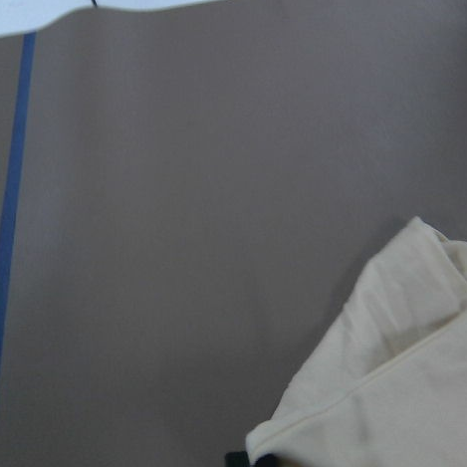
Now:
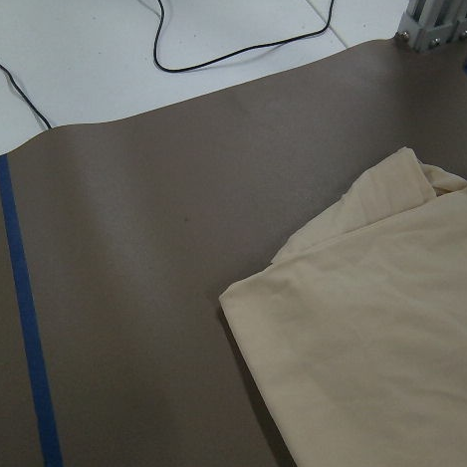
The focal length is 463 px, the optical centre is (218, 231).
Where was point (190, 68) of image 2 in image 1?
out of view
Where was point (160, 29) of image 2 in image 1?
out of view
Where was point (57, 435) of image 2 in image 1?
[5, 277]
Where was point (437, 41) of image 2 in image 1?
out of view
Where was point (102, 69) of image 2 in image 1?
out of view
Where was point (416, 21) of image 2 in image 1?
out of view
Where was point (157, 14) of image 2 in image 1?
out of view
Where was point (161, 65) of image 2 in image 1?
out of view
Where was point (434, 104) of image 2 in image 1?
out of view
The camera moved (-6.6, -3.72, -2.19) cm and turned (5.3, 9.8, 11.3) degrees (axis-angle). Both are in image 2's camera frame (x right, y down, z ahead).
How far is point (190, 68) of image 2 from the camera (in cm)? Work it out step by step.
Match in image 1: out of view, so can't triangulate
Depth by eye ≈ 58.0 cm
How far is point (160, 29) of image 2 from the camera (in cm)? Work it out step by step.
Match in image 1: out of view, so can't triangulate
Depth by eye ≈ 62.3 cm
